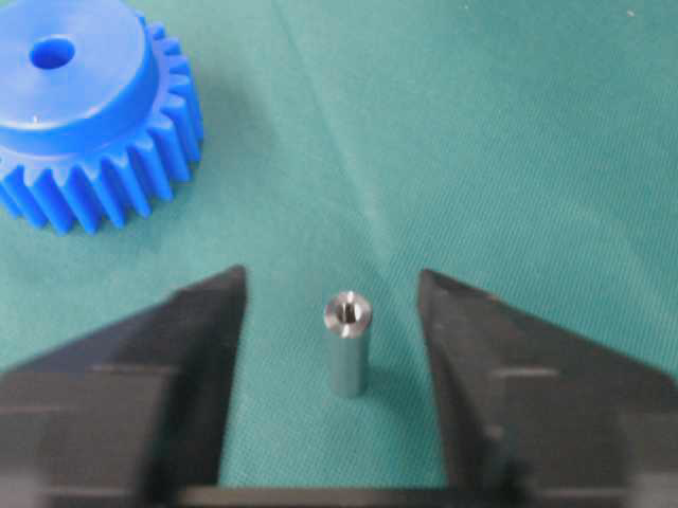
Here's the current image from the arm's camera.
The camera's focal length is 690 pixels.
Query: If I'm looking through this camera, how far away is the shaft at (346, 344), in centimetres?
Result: around 17.2 cm
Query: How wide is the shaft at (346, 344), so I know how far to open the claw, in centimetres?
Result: around 1.0 cm
